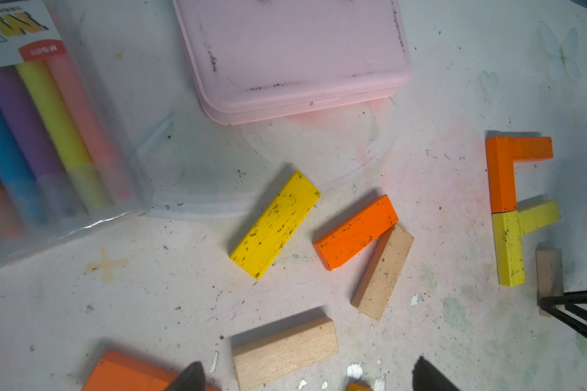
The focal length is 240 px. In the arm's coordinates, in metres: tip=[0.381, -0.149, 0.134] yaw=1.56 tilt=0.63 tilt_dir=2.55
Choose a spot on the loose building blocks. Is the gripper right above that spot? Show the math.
Loose building blocks: pixel (275, 224)
Spot straight below the gripper: (257, 297)
Offset right in the picture ≈ 0.011 m
Offset up in the picture ≈ 0.058 m
Picture right, in the arm's axes = (cos(yaw), sin(yaw)) = (cos(1.56), sin(1.56)) = (0.011, 1.000)
Picture up, in the arm's axes = (-sin(yaw), cos(yaw)) = (-1.000, 0.011)
Move = offset right × picture right + offset up × picture up = 0.011 × (0.011, 1.000) + 0.058 × (-1.000, 0.011) = (-0.058, 0.012) m
New position = tip + move = (0.381, -0.149) + (-0.058, 0.012) = (0.323, -0.137) m
Length of the move = √((-0.058)² + 0.012²) = 0.059 m
Lined up (within 0.02 m)? 0.059 ≥ 0.02, so no
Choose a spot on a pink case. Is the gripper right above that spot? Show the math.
Pink case: pixel (292, 55)
Spot straight below the gripper: (257, 297)
Offset right in the picture ≈ 0.020 m
Offset up in the picture ≈ 0.181 m
Picture right, in the arm's axes = (cos(yaw), sin(yaw)) = (cos(1.56), sin(1.56)) = (0.011, 1.000)
Picture up, in the arm's axes = (-sin(yaw), cos(yaw)) = (-1.000, 0.011)
Move = offset right × picture right + offset up × picture up = 0.020 × (0.011, 1.000) + 0.181 × (-1.000, 0.011) = (-0.181, 0.022) m
New position = tip + move = (0.381, -0.149) + (-0.181, 0.022) = (0.200, -0.127) m
Length of the move = √((-0.181)² + 0.022²) = 0.182 m
Lined up (within 0.02 m)? 0.182 ≥ 0.02, so no
